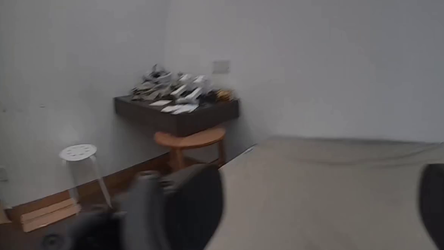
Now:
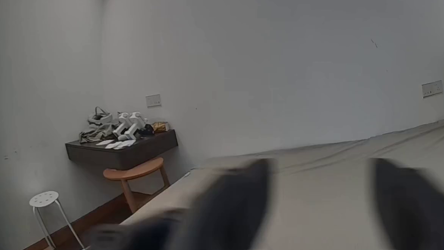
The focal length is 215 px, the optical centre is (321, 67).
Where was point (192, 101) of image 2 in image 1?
[264, 74]
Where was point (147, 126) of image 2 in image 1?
[211, 93]
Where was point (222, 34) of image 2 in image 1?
[307, 8]
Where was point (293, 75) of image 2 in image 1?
[379, 63]
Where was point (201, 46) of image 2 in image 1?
[282, 18]
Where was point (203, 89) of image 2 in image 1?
[278, 63]
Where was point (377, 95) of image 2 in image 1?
out of view
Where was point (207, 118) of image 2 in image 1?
[277, 94]
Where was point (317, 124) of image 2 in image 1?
[394, 119]
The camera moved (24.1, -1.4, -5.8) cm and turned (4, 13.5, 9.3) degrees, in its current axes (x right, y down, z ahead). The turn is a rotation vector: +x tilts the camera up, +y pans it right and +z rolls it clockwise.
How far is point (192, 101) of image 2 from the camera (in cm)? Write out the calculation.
Same point in image 1: (264, 74)
Lens distortion: too large to triangulate
Estimated depth ≈ 144.2 cm
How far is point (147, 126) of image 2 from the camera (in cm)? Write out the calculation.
Same point in image 1: (211, 93)
Lens distortion: too large to triangulate
Estimated depth ≈ 119.4 cm
